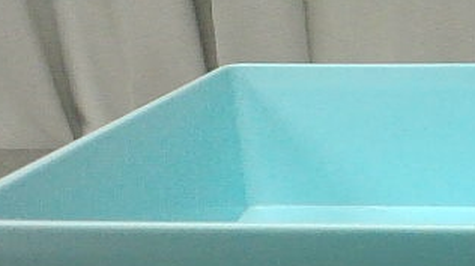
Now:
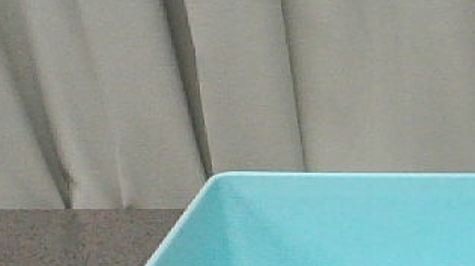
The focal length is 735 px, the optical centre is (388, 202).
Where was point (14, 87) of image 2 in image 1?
[31, 24]
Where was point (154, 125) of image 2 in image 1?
[167, 60]
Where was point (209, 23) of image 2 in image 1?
out of view
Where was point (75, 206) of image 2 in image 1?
hidden
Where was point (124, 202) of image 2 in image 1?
hidden
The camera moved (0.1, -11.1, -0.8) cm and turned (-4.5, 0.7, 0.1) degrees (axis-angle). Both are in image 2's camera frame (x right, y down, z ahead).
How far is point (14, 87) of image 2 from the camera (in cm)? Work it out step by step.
In image 1: (31, 24)
Lens distortion: small
Corrected for the turn = (31, 24) rotated by (4.5, -0.7, -0.1) degrees = (11, -39)
Parallax in y = -39 - 87 = -126 px
Pixels from centre = -39 - 202 = -241 px
Depth = (focal length * move down - pixels from centre * move ahead) / parallax = (735 * (-11.1) - (-241) * (-0.8)) / (-126) = (-8158.5 - 192.8) / (-126) = -8351.3 / (-126) = 66.3 cm
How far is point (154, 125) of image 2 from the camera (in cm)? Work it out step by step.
In image 1: (167, 60)
Lens distortion: small
Corrected for the turn = (167, 60) rotated by (4.5, -0.7, -0.1) degrees = (153, -1)
Parallax in y = -1 - 125 = -126 px
Pixels from centre = -1 - 202 = -203 px
Depth = (focal length * move down - pixels from centre * move ahead) / parallax = (735 * (-11.1) - (-203) * (-0.8)) / (-126) = (-8158.5 - 162.4) / (-126) = -8320.9 / (-126) = 66.0 cm
